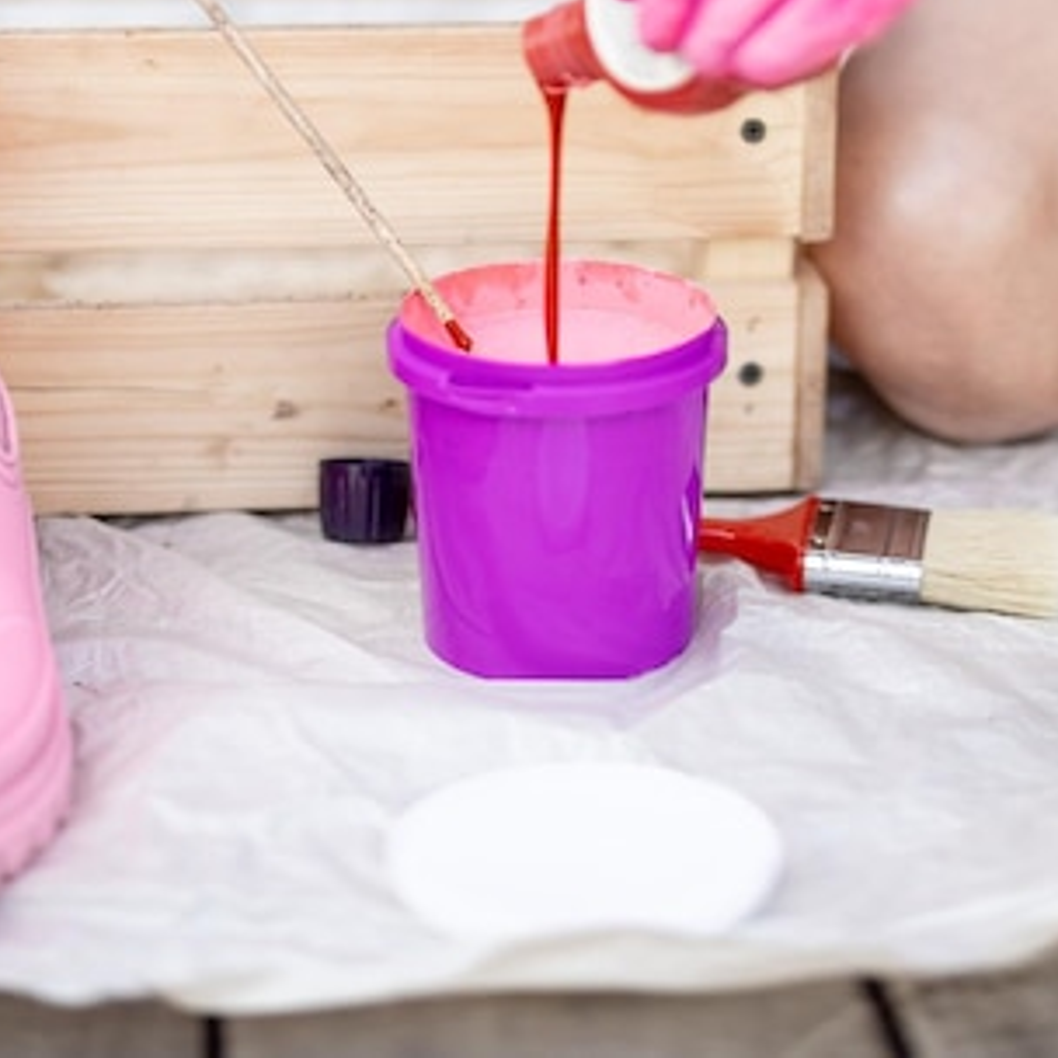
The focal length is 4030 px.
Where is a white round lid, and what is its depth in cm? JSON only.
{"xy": [582, 854], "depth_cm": 101.0}
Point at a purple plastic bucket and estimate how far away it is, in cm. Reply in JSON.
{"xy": [558, 468], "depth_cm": 109.8}
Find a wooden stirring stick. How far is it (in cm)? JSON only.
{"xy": [262, 78], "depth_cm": 113.0}
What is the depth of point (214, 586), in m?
1.186
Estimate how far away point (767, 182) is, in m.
1.238
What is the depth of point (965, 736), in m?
1.103
